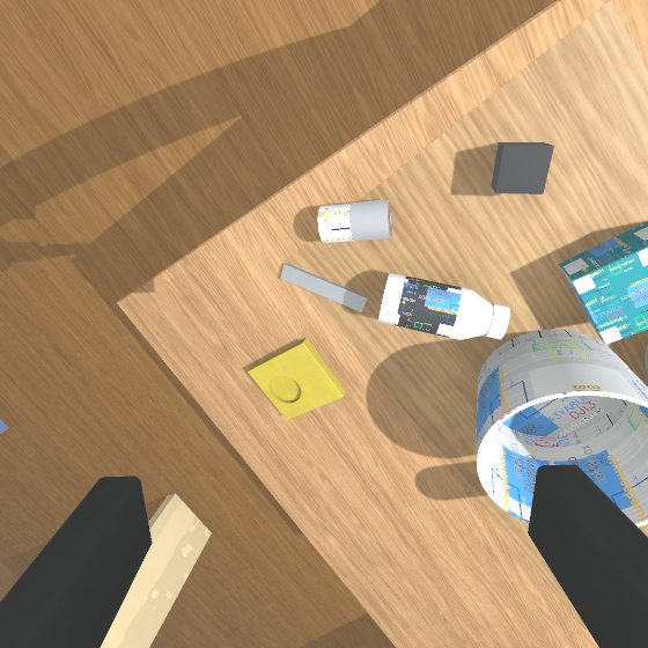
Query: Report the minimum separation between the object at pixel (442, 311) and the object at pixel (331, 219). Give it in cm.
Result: 3.2
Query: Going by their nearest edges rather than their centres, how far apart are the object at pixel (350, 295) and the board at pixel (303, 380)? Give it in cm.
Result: 5.8
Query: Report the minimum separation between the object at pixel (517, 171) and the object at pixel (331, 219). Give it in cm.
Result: 8.1
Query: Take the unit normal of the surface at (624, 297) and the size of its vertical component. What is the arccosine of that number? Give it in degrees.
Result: 0
